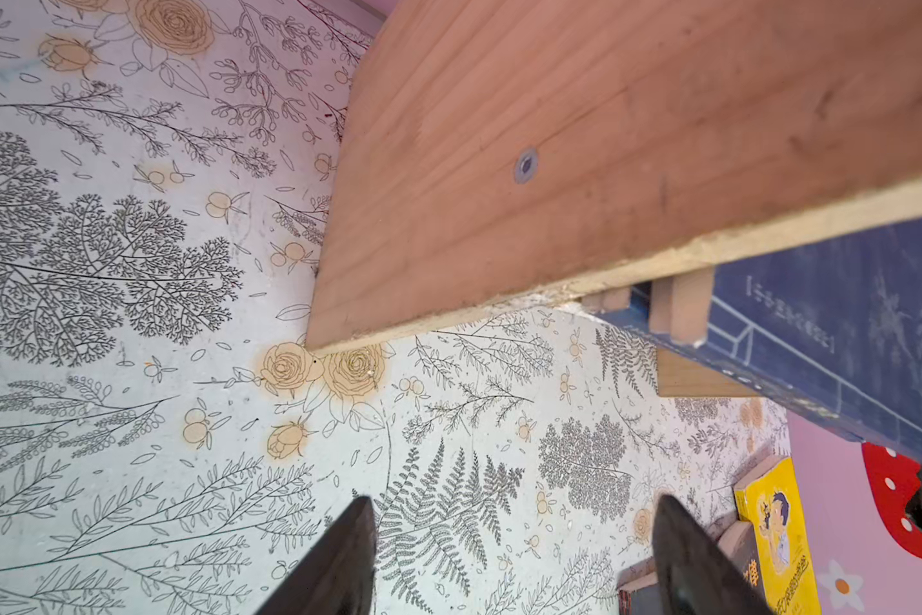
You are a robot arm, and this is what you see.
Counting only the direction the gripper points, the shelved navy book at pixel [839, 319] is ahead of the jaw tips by 44mm.
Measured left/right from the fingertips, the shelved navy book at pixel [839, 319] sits 93mm right.
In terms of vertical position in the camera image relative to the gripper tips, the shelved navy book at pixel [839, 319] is further up.
